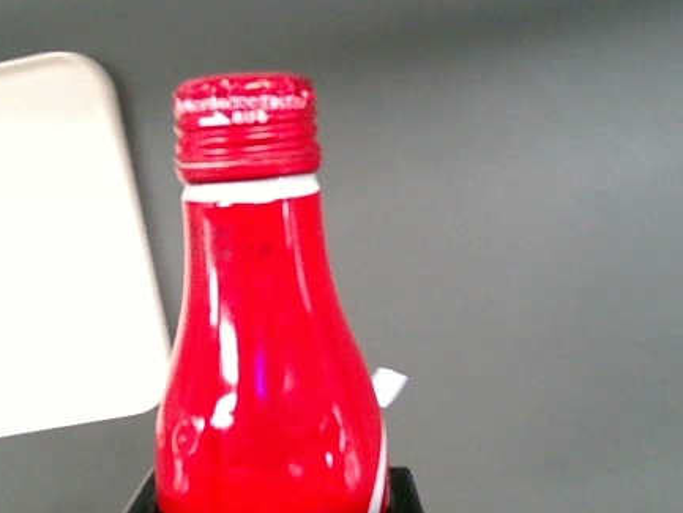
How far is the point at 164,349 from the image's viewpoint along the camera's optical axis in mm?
445

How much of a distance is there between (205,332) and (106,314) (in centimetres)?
37.0

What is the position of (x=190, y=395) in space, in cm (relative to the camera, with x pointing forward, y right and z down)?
(10.8, -2.7, 2.5)

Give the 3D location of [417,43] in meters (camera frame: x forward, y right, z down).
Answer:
(0.436, 0.052, -0.149)

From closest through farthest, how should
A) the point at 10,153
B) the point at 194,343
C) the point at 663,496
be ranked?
the point at 194,343
the point at 10,153
the point at 663,496

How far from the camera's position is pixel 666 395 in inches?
18.03

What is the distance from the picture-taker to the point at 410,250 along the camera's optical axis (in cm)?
44.6

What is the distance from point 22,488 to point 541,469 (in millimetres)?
402

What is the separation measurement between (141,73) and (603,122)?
330 millimetres

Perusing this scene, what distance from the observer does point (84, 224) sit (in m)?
0.438

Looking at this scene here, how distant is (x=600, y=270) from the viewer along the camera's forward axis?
45.0cm

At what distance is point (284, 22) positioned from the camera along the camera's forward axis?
0.433m

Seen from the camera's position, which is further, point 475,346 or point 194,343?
point 475,346

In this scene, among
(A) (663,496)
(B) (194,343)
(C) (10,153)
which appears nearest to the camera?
(B) (194,343)

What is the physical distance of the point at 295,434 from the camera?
0.343 ft

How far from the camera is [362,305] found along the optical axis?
17.63 inches

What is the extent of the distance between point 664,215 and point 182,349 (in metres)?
0.429

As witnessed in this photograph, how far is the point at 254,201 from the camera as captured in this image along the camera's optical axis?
0.333ft

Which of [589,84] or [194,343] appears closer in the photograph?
[194,343]

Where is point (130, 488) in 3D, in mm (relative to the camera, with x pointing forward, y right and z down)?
(454, -164, 180)

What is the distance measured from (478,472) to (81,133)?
0.388 meters

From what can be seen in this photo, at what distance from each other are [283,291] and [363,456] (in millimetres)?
35
